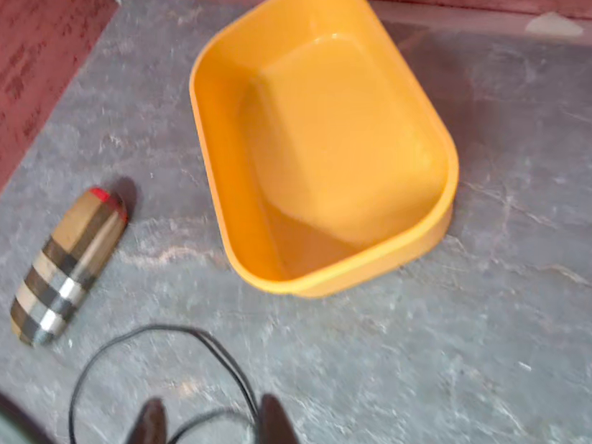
Prompt: Distance of the point at x=1, y=284 from the lens?
[A] 32.9 centimeters
[B] 52.4 centimeters
Response: B

Prompt: Distance of the point at x=322, y=31 from the lens?
[A] 11.8 centimeters
[B] 45.1 centimeters
[C] 23.1 centimeters
Response: B

Prompt: Distance of the point at x=559, y=26 from the lens?
[A] 57.3 centimeters
[B] 40.2 centimeters
Response: B

Prompt: Distance of the point at x=228, y=212 from the lens?
[A] 37.0 centimeters
[B] 78.7 centimeters
Response: A

Prompt: Distance of the point at x=276, y=148 from the lens?
[A] 44.0 centimeters
[B] 64.1 centimeters
Response: A

Prompt: Distance of the point at x=22, y=239 from the lens?
[A] 14.8 centimeters
[B] 53.7 centimeters
[C] 28.2 centimeters
[D] 7.8 centimeters
Response: B

